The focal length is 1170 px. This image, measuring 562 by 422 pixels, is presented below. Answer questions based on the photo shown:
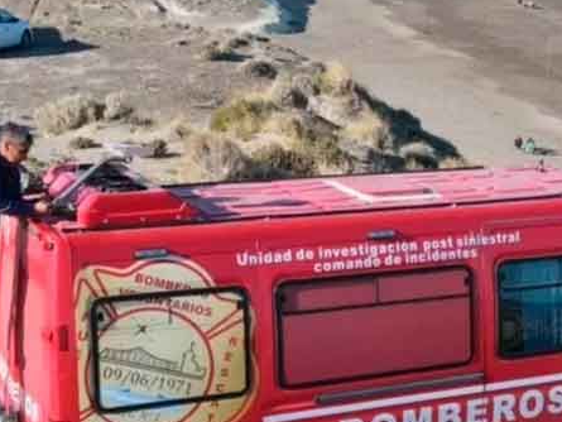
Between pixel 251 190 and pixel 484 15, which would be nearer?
pixel 251 190

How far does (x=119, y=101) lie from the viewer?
25.0 meters

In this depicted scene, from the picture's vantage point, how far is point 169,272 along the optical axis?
285 inches

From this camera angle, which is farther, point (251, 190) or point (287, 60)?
point (287, 60)

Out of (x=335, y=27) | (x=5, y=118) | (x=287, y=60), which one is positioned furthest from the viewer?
(x=335, y=27)

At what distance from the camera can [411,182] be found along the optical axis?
921cm

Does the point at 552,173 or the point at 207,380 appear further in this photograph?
the point at 552,173

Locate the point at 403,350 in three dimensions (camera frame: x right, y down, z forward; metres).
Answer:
(0.82, 0.94, 8.03)

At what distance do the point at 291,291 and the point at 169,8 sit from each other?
41.0 m

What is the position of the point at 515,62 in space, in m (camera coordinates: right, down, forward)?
(8.21, -5.22, 42.29)

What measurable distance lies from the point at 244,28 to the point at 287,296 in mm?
37495

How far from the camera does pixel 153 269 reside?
7184 millimetres

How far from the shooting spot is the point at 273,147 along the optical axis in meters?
20.2

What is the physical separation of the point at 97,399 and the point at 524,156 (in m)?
21.7

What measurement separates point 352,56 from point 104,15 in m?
9.80

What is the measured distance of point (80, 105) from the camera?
24174mm

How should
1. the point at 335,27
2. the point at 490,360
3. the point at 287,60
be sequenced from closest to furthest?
the point at 490,360 < the point at 287,60 < the point at 335,27

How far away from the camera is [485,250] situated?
8.33 metres

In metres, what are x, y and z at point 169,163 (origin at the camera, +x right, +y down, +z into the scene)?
(-1.89, -0.81, 19.93)

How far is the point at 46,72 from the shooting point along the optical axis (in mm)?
31461

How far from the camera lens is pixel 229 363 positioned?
743cm

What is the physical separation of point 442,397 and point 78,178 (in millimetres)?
2927

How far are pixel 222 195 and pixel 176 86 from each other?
21140 mm
